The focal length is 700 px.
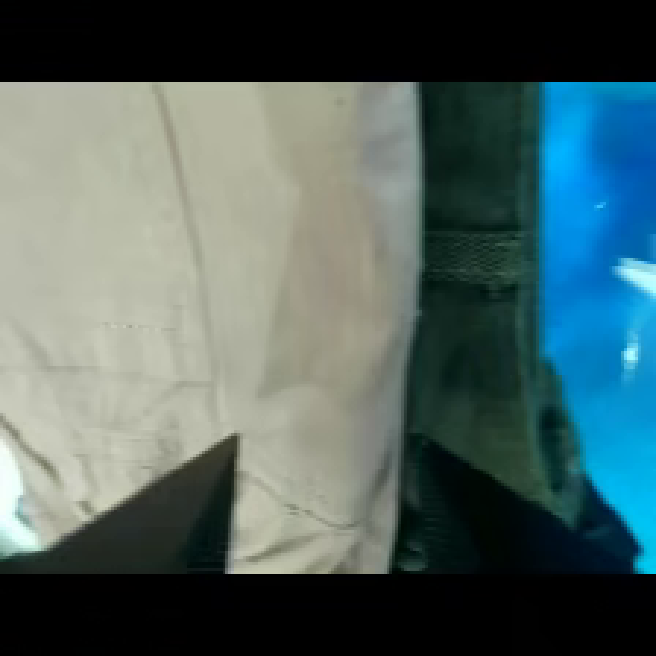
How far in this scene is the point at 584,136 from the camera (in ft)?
0.585

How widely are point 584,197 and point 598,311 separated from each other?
0.112 feet

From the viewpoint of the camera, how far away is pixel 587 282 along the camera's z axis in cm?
19.7

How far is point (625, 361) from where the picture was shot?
204mm

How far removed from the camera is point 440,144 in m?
0.136

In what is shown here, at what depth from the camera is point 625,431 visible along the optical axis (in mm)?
213

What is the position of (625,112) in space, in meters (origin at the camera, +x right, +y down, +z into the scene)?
(0.078, -0.056, 0.173)

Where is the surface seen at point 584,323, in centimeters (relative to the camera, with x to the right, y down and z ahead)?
(8.0, -0.5, 20.4)

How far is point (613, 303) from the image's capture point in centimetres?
19.7

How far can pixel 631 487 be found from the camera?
220 mm

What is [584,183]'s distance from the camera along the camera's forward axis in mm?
184

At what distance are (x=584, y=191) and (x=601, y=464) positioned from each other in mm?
88

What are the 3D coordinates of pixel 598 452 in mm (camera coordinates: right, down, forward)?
(91, 35, 220)

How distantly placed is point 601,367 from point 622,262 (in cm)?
3.4

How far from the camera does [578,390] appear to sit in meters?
0.214
